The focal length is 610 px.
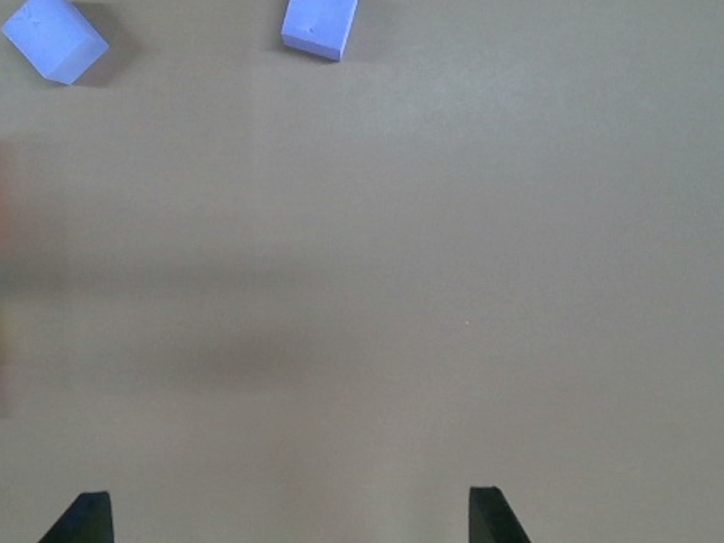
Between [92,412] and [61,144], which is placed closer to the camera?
[61,144]

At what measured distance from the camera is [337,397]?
0.698m

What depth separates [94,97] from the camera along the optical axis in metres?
0.628

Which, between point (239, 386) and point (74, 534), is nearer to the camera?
point (74, 534)

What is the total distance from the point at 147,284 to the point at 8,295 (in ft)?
0.529

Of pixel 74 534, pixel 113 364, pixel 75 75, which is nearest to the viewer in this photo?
pixel 74 534

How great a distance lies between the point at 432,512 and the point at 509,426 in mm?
141

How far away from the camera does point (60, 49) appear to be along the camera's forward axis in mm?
561

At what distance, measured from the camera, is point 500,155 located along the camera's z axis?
0.655 metres

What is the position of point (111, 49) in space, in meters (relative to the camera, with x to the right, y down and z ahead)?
(-0.262, -0.233, 0.620)

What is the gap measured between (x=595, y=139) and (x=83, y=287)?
1.917ft

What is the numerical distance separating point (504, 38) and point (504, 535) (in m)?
0.601

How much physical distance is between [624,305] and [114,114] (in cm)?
59.8

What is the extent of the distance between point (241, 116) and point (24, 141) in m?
0.238

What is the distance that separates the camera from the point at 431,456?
0.715 meters

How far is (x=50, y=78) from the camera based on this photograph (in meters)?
0.577

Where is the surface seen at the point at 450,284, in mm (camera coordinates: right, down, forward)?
(97, 15, 679)

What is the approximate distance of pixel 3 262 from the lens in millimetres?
656

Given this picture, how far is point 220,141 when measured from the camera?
2.103 ft

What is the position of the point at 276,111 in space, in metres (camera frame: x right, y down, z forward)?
(-0.090, -0.169, 0.638)

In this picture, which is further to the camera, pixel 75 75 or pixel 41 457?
pixel 41 457

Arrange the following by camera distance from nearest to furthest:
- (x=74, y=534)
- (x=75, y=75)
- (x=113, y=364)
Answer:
1. (x=74, y=534)
2. (x=75, y=75)
3. (x=113, y=364)

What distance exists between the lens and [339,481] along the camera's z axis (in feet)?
2.352
